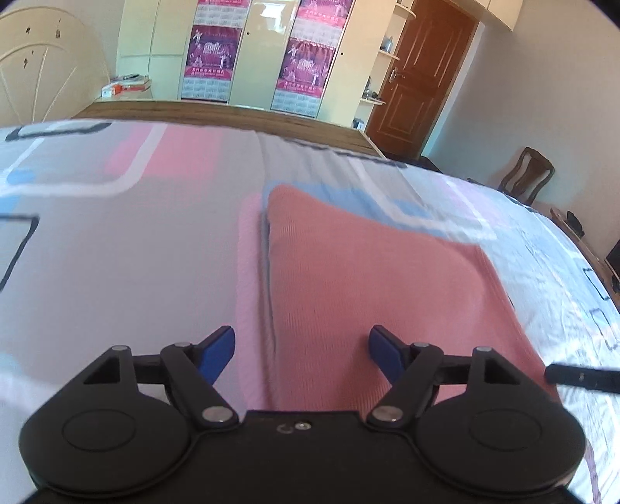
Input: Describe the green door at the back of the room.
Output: The door is brown, not green.
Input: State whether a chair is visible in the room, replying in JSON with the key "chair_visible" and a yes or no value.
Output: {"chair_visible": "yes"}
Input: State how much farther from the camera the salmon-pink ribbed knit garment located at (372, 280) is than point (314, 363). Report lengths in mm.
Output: approximately 58 mm
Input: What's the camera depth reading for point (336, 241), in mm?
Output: approximately 225 mm
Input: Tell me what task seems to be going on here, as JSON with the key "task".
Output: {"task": "handling or folding a garment on a bed"}
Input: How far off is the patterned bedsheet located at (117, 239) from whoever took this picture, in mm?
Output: approximately 220 mm
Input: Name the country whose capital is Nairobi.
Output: Kenya
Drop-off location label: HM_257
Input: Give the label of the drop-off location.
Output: HM_257
